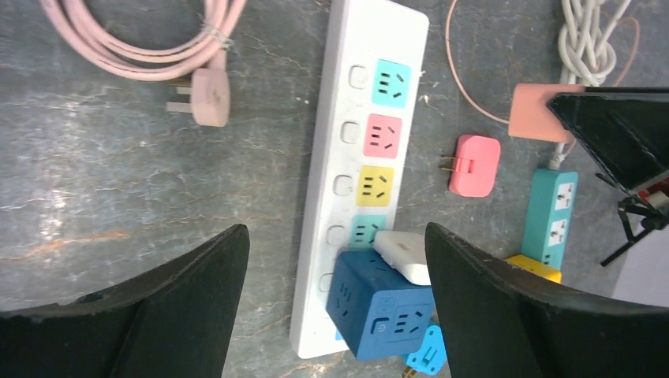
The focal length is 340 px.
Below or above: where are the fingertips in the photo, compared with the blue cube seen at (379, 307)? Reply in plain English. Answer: The fingertips appear above the blue cube seen at (379, 307) in the photo.
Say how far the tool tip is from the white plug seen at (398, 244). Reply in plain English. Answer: Estimated at 13.8 cm.
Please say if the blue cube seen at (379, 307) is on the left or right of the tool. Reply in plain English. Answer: Right, as far as I can tell.
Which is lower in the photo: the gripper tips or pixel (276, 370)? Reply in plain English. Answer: Pixel (276, 370) is lower in the photo.
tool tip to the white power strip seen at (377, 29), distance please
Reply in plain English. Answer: 17.8 cm, roughly.
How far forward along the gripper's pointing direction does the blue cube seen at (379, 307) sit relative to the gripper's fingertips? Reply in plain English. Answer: 0.6 cm more.
